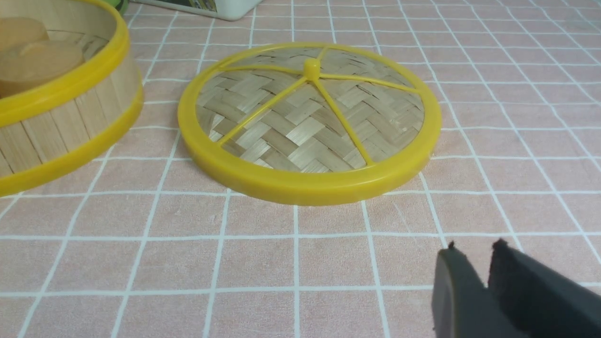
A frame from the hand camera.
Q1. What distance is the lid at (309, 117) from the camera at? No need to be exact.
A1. roughly 0.33 meters

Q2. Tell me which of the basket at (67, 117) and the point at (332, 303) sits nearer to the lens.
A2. the point at (332, 303)

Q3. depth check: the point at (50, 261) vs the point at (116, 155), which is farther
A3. the point at (116, 155)

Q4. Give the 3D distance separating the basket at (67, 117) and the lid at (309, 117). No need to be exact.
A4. roughly 0.17 meters

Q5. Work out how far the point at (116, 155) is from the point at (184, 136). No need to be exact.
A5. roughly 0.06 meters

